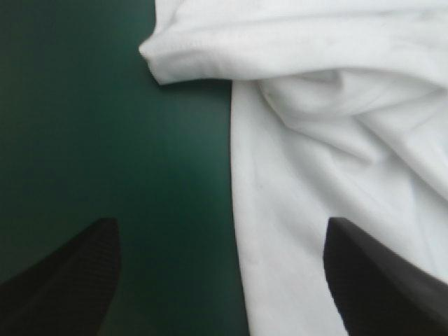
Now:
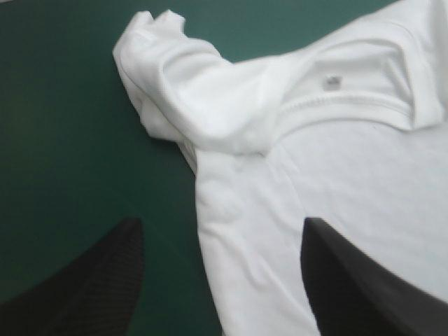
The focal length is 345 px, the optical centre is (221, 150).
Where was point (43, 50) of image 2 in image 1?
out of view
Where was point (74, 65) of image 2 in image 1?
out of view
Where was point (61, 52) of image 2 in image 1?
out of view
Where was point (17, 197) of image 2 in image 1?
out of view
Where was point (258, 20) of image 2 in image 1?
out of view
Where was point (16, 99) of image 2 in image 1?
out of view
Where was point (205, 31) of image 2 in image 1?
out of view
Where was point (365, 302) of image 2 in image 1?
on the gripper
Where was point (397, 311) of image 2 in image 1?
on the gripper
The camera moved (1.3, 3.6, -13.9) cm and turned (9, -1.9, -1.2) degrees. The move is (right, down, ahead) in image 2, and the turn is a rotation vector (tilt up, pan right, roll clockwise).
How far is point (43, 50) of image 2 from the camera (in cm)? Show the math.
Same point in image 1: out of view, so can't triangulate
Depth by eye ≈ 32.8 cm
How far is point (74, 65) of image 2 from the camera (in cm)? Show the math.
Same point in image 1: out of view, so can't triangulate
Depth by eye ≈ 32.6 cm
